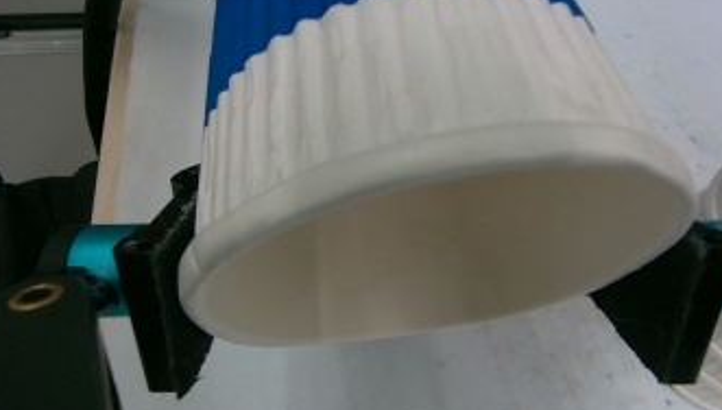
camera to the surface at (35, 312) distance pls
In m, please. Roughly 0.063 m
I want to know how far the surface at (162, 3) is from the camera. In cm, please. Roughly 30.8 cm
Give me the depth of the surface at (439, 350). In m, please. Roughly 0.177 m
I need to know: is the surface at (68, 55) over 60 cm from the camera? Yes
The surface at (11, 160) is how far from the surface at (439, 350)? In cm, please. Roughly 115.1 cm
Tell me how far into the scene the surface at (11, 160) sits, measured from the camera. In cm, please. Roughly 101.5 cm
